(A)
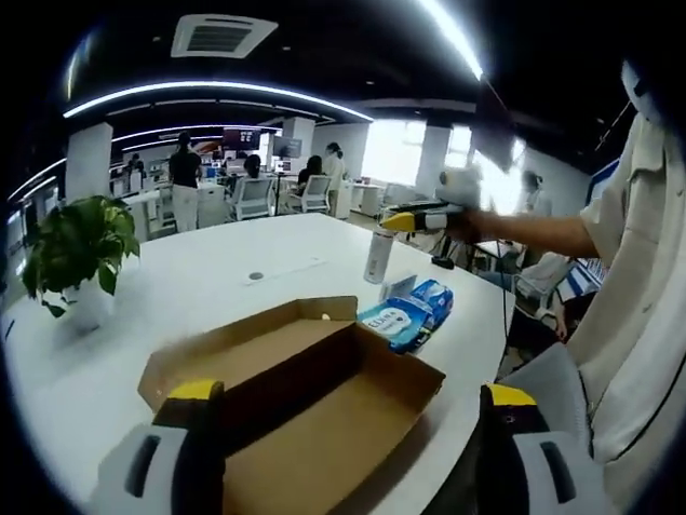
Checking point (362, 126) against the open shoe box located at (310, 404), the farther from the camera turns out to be point (362, 126).
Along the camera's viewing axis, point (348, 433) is 0.23 m out.
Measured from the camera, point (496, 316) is 0.53 m away.
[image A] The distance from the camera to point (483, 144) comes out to 0.74 m.
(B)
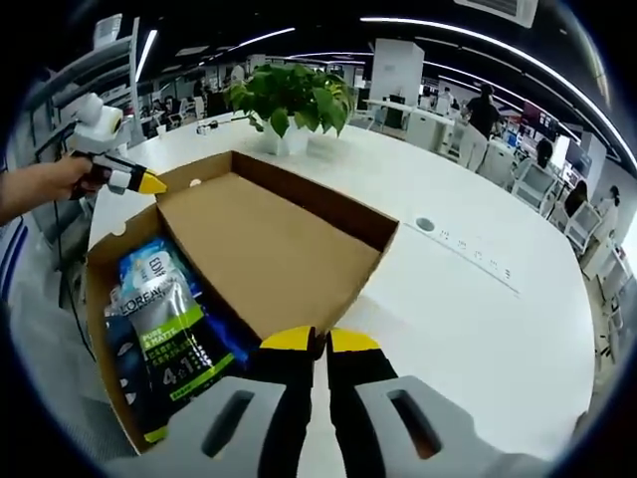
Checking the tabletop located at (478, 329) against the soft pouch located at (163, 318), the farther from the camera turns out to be the tabletop.
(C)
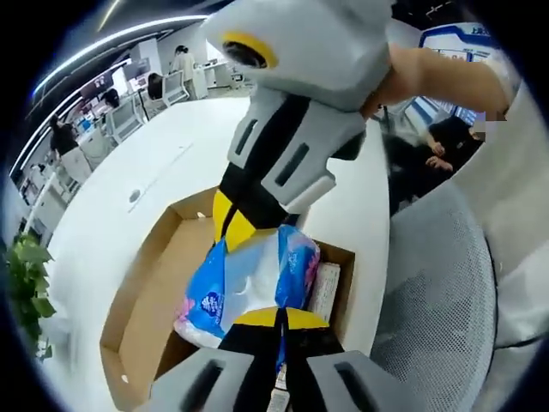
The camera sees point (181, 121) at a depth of 0.60 m.
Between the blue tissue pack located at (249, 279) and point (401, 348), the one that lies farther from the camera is point (401, 348).
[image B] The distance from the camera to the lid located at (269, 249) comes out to 0.20 m.
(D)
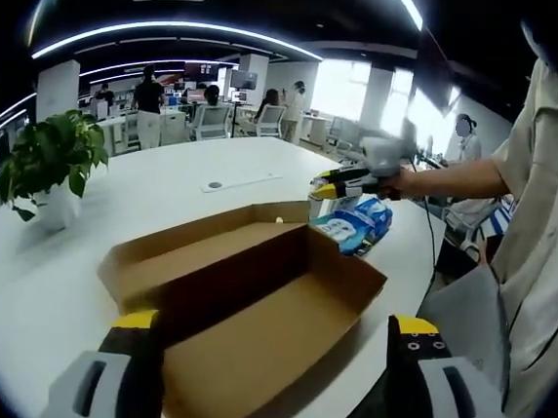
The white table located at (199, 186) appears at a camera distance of 0.58 m.
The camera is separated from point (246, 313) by 0.26 m.
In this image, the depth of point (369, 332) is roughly 0.25 m.
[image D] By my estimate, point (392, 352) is 0.07 m from the camera.
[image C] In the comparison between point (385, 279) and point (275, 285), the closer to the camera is point (275, 285).
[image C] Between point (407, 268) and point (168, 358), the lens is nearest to point (168, 358).
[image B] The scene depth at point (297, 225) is 0.23 m.
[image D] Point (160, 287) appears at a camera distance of 0.18 m.
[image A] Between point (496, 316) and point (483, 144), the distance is 0.70 m.
